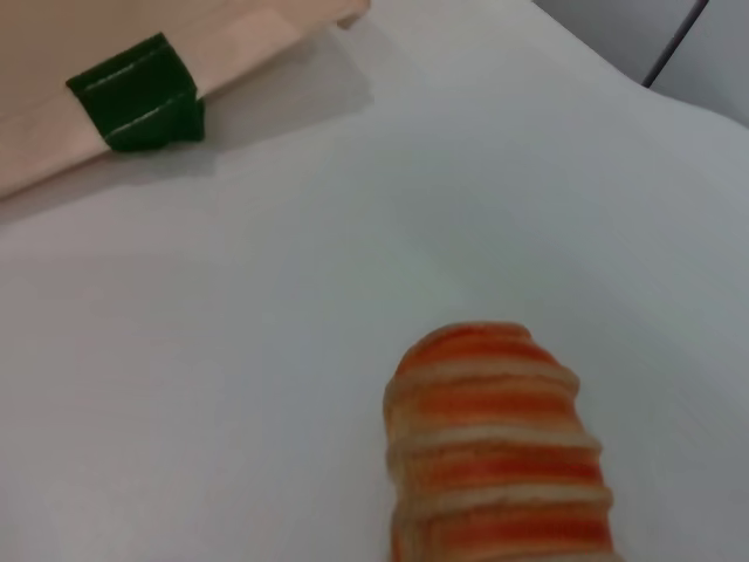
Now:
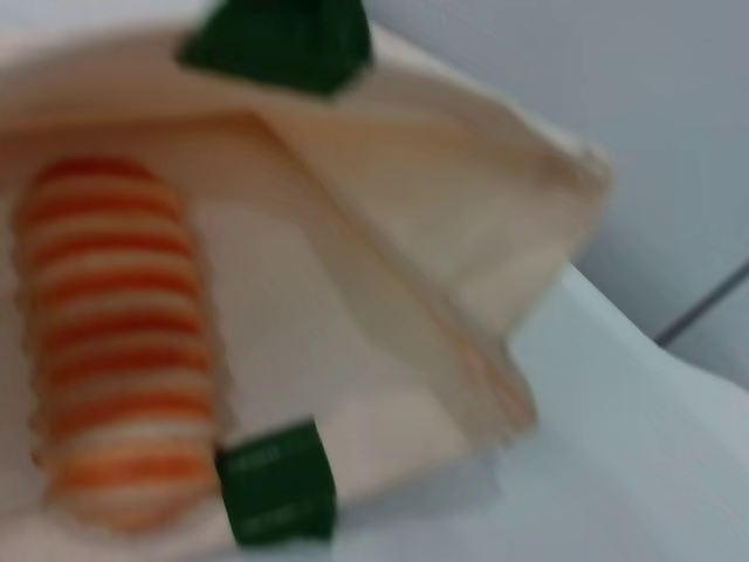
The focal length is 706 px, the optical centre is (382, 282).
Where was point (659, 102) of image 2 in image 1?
out of view
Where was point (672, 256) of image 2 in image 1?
out of view
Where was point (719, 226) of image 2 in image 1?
out of view
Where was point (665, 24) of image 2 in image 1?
out of view
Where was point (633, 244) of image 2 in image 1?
out of view
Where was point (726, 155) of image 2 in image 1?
out of view
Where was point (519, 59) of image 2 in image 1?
out of view
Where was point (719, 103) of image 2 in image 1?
out of view
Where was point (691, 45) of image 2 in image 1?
out of view
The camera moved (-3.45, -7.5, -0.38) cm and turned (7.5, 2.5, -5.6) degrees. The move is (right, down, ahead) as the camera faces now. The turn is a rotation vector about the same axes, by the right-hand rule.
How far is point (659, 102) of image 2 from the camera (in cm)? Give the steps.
Match in image 1: out of view, so can't triangulate
Depth ≈ 32.7 cm
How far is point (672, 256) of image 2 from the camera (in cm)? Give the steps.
Match in image 1: out of view, so can't triangulate
Depth ≈ 34.6 cm
